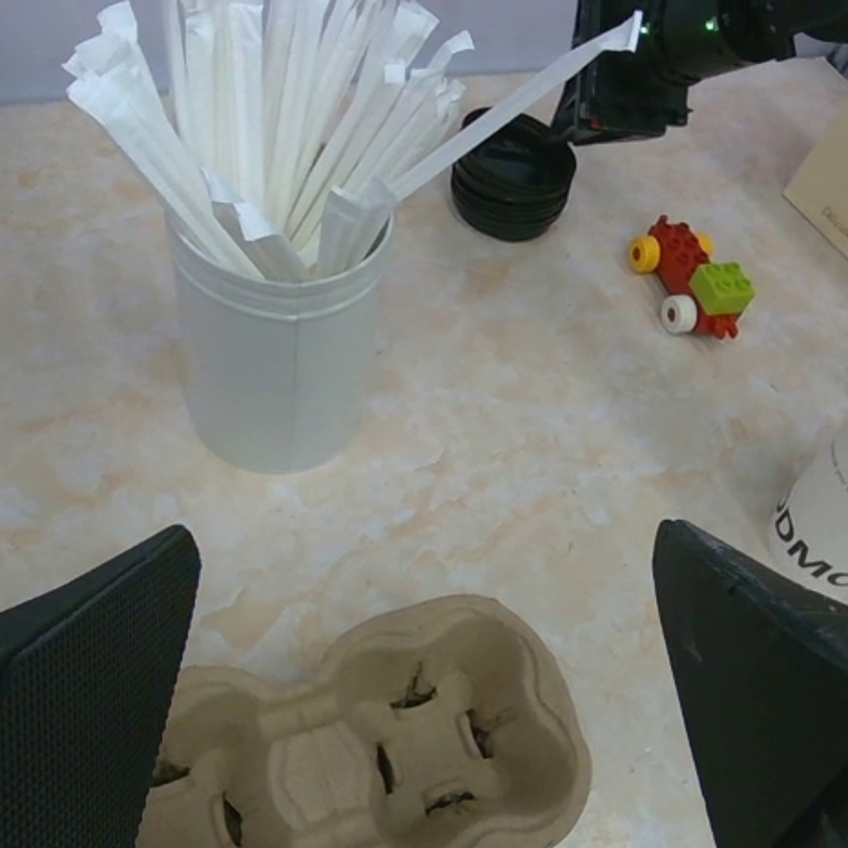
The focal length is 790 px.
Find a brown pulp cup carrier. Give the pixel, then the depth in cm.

(405,730), 34.8cm

